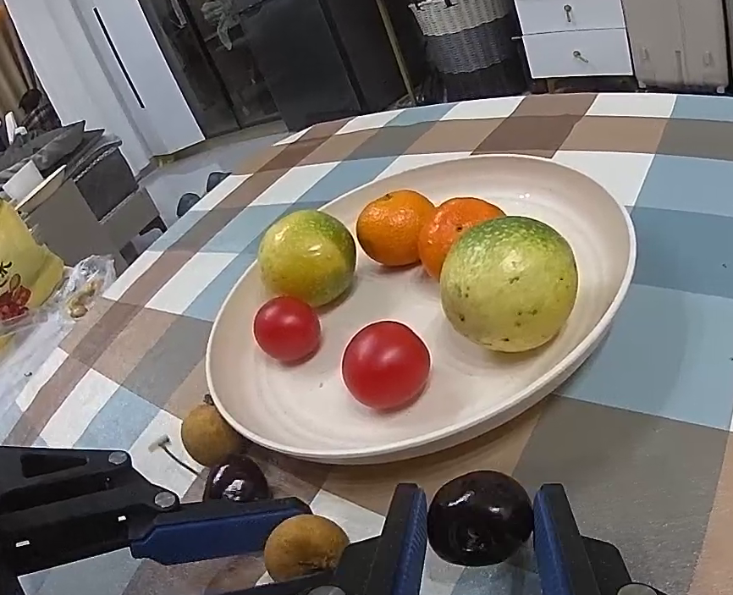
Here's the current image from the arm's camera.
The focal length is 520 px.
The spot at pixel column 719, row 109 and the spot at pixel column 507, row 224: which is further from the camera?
The spot at pixel column 719, row 109.
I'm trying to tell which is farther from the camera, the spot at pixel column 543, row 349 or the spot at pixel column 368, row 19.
The spot at pixel column 368, row 19.
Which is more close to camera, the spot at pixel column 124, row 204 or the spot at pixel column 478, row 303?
The spot at pixel column 478, row 303.
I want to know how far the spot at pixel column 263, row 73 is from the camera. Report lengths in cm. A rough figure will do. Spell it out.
Two hundred ninety-five centimetres.
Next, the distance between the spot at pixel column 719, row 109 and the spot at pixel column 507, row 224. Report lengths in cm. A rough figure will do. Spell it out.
Twenty-nine centimetres.
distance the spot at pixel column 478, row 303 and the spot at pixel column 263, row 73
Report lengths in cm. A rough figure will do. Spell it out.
Three hundred eighteen centimetres.
